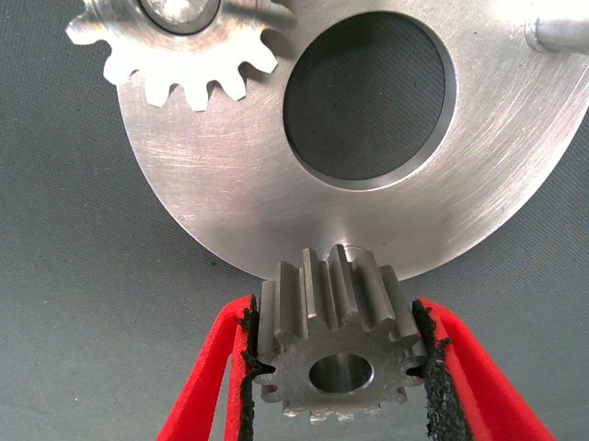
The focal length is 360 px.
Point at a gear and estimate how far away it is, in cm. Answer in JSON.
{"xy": [340, 339], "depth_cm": 7.9}
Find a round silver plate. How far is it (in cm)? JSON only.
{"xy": [222, 165], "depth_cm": 10.7}
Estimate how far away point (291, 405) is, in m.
0.088
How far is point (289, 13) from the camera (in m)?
0.067
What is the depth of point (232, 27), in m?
0.066
